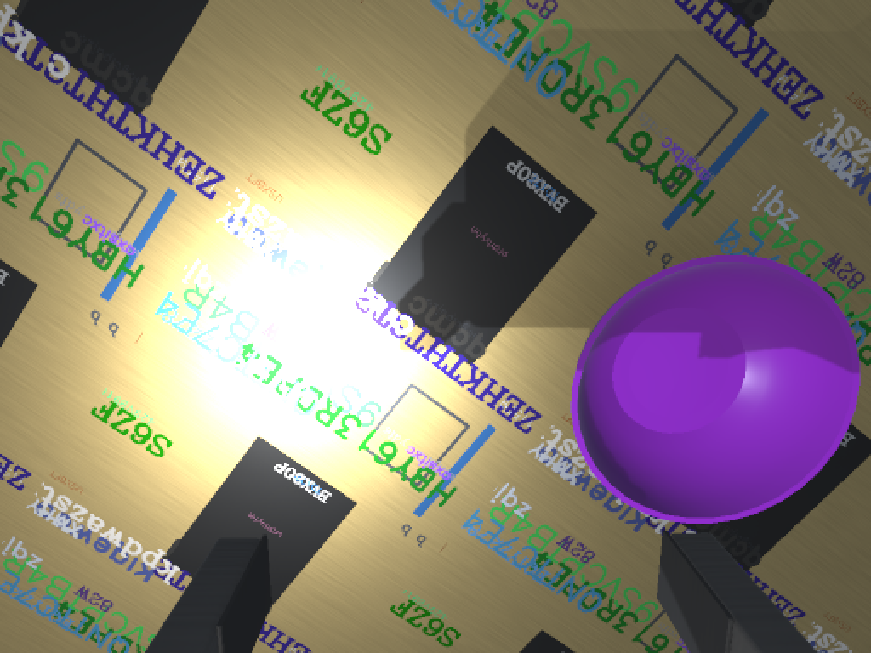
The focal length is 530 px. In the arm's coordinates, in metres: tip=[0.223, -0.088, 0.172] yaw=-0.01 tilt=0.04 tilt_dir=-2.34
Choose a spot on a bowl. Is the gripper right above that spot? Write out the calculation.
Bowl: at (715, 388)
Spot straight below the gripper: (454, 390)
Gap right in the image: about 0.135 m
Gap up in the image: about 0.003 m
Image right, in the arm's axes = (cos(yaw), sin(yaw)) = (cos(-0.01), sin(-0.01)) = (1.000, -0.010)
Image up, in the arm's axes = (-sin(yaw), cos(yaw)) = (0.010, 1.000)
Move = gap right * image right + gap up * image up = 0.135 * (1.000, -0.010) + 0.003 * (0.010, 1.000) = (0.135, 0.002) m
New position = tip + move = (0.223, -0.088) + (0.135, 0.002) = (0.358, -0.086) m
Length of the move = sqrt(0.135^2 + 0.002^2) = 0.135 m
Lined up (within 0.02 m)? 0.135 >= 0.02, so no
